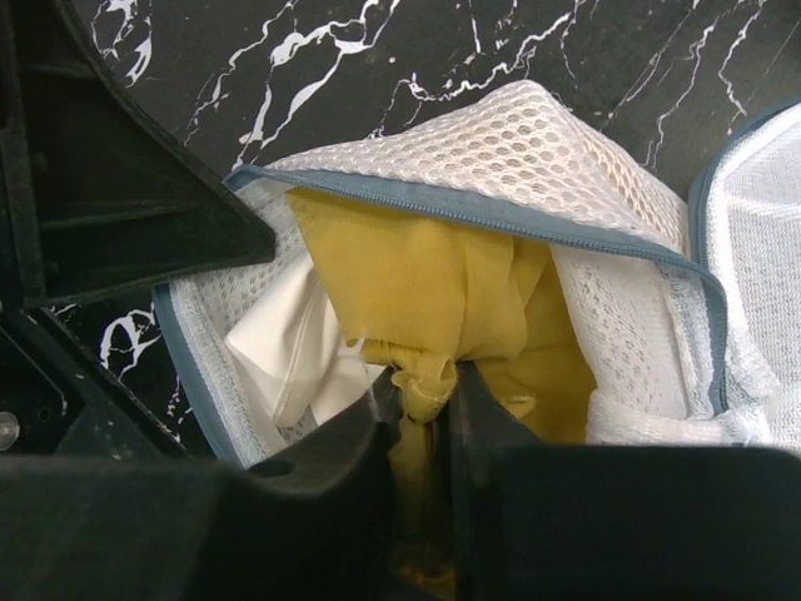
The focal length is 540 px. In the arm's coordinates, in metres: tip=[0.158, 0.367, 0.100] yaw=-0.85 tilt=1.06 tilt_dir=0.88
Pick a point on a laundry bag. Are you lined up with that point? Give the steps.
Laundry bag: at (779, 313)
Spot straight below the gripper: (483, 378)
Offset right in the picture ≈ 0.109 m
Offset up in the picture ≈ 0.021 m
Picture right, in the arm's axes = (cos(yaw), sin(yaw)) = (cos(-0.85), sin(-0.85)) = (0.660, -0.751)
Picture up, in the arm's axes = (-sin(yaw), cos(yaw)) = (0.751, 0.660)
Move = offset right * picture right + offset up * picture up = 0.109 * (0.660, -0.751) + 0.021 * (0.751, 0.660) = (0.088, -0.068) m
New position = tip + move = (0.158, 0.367) + (0.088, -0.068) = (0.246, 0.299) m
Distance to move = sqrt(0.088^2 + (-0.068)^2) = 0.111 m
Lined up (within 0.02 m)? 0.111 >= 0.02, so no
